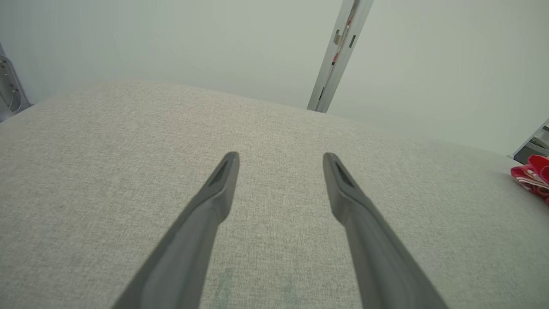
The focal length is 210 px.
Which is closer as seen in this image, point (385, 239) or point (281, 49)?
point (385, 239)

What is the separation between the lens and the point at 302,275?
0.547ft

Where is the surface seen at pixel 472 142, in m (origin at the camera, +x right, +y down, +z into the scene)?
(0.842, -0.020, 0.859)

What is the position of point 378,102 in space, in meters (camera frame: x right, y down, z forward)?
(0.366, -0.159, 0.733)

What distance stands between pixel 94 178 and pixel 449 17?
890 mm

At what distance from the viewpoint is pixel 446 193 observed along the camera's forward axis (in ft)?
0.94

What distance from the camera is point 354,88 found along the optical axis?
702mm

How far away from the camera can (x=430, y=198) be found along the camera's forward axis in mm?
270

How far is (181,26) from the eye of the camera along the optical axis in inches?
22.37

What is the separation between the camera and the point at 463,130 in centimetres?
82.3

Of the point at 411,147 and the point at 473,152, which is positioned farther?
the point at 473,152

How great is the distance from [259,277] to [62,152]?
23.5 centimetres

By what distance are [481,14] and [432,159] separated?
580 millimetres

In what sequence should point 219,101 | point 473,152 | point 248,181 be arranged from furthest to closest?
point 473,152 → point 219,101 → point 248,181

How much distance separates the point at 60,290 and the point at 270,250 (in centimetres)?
14.6

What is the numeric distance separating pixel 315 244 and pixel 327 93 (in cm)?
60.3

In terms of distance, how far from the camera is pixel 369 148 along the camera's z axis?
1.109 feet

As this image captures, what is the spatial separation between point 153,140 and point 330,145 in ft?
0.79

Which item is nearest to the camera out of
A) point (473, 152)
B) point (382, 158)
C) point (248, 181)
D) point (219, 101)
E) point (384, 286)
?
point (384, 286)

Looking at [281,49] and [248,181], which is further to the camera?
[281,49]

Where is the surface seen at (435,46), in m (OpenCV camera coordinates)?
(0.502, -0.317, 0.632)

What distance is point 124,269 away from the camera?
0.14m

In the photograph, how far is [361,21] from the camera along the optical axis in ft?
1.92
